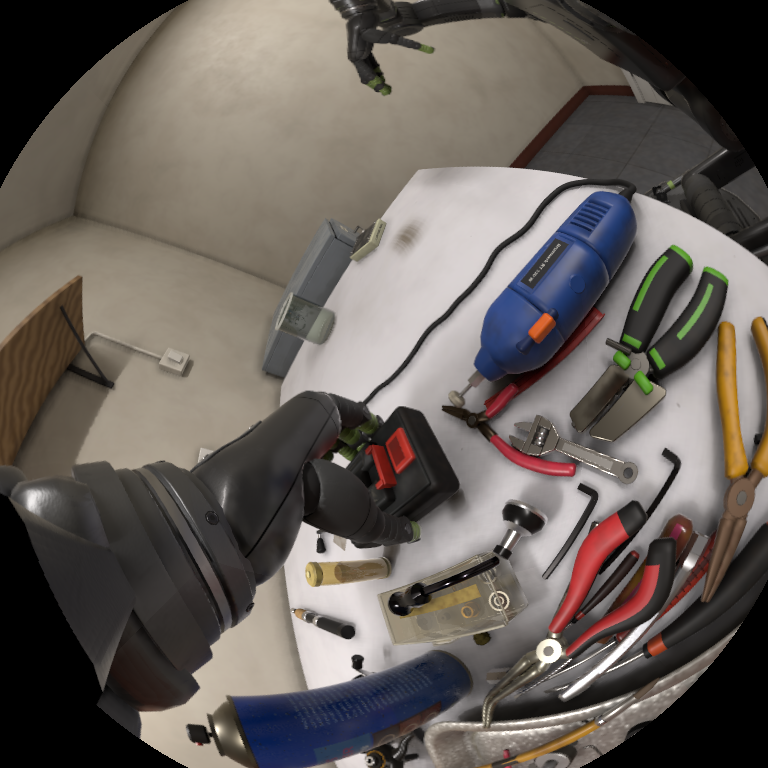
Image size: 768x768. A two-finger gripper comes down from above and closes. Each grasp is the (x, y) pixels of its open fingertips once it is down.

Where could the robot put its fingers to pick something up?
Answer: [[465, 543], [478, 621]]

